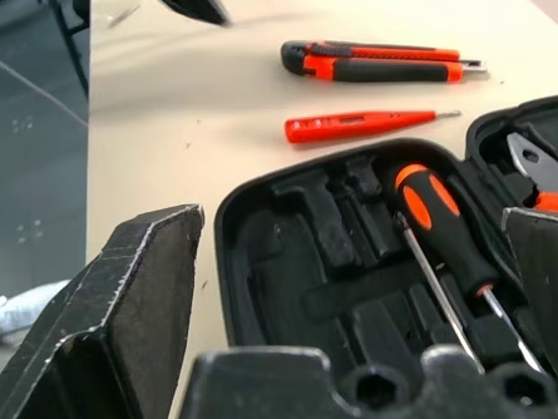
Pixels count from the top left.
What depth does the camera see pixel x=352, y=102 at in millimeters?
362
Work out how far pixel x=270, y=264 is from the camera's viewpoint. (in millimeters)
268
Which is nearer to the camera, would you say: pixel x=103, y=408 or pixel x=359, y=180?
pixel x=103, y=408
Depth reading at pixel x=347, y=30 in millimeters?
425
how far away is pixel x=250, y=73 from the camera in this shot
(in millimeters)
399
